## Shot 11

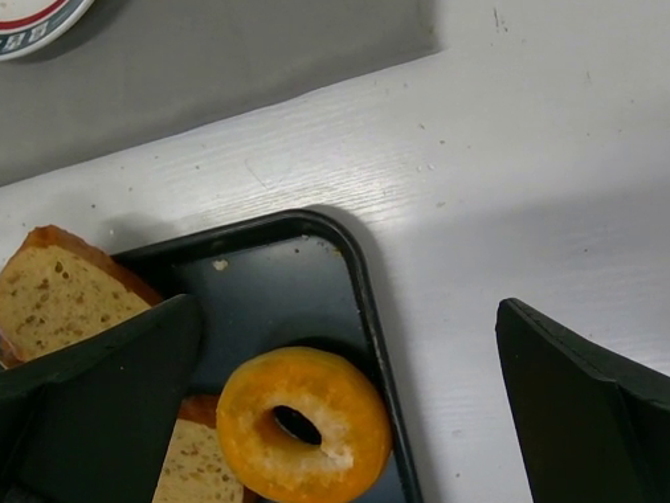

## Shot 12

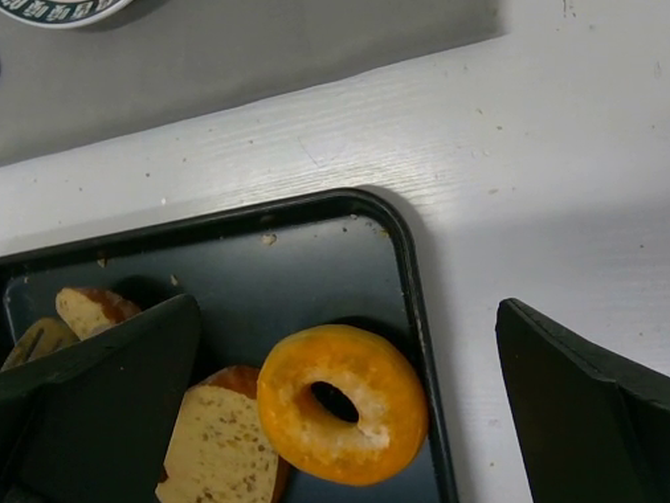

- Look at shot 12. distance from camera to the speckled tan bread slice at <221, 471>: 335 millimeters.
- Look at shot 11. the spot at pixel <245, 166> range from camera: 311 millimeters.
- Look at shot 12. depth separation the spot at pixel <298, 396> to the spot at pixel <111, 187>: 68 millimeters.
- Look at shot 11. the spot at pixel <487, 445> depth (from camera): 294 millimeters.
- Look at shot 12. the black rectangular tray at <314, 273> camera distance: 318 millimeters.
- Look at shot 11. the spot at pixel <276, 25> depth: 283 millimeters.
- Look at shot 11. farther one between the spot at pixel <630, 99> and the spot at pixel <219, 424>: The spot at pixel <219, 424>.
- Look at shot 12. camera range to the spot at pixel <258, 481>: 327 millimeters.
